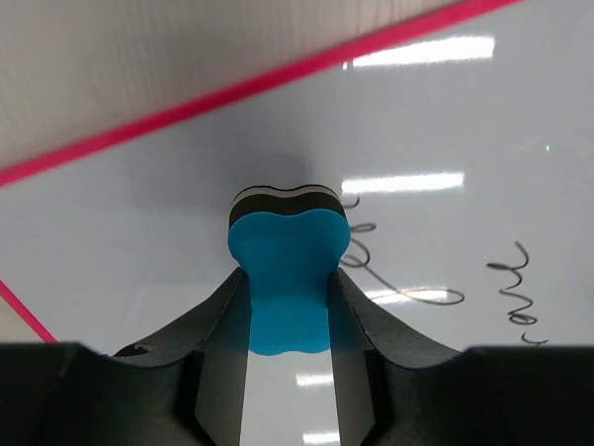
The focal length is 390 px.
<question>Any eraser in view?</question>
<answer>yep</answer>
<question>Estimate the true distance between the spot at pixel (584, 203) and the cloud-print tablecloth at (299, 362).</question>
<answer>I don't see a cloud-print tablecloth.</answer>
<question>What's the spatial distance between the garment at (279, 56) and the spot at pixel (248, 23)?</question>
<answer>I can't find the garment in this picture.</answer>
